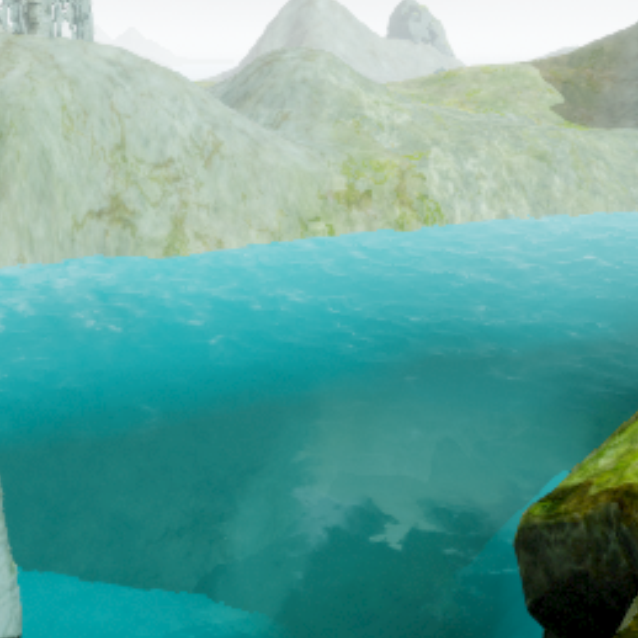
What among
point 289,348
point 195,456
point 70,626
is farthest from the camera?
point 289,348

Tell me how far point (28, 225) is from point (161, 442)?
10711 mm

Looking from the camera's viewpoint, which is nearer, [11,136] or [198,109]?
[11,136]

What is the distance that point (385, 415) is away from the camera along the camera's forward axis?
2965 centimetres

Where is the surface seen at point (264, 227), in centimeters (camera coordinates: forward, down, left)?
(3468, -414, 228)

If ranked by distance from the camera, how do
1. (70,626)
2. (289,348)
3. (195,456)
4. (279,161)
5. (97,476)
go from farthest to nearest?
1. (279,161)
2. (289,348)
3. (195,456)
4. (97,476)
5. (70,626)

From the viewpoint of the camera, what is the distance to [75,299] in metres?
32.7

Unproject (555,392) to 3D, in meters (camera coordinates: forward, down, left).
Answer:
(33.68, 3.06, -10.26)

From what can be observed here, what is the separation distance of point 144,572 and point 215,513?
2778 mm

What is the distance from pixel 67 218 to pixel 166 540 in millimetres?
13941

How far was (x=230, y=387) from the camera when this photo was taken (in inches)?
1162

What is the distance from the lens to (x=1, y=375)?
28016 mm

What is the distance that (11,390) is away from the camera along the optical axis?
27.7 m

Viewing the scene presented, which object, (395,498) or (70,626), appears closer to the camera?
(70,626)

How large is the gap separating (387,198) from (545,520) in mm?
30237

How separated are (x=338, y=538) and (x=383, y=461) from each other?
3.42m

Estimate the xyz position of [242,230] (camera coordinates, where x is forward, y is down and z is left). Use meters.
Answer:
(34.36, -3.99, 3.22)

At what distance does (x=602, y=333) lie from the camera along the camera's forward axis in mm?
34460

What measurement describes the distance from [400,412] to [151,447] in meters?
8.94

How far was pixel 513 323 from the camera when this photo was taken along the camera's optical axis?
112ft

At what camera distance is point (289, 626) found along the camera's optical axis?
18798mm

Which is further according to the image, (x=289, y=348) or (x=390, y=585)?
(x=289, y=348)

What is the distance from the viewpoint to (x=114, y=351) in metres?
29.4
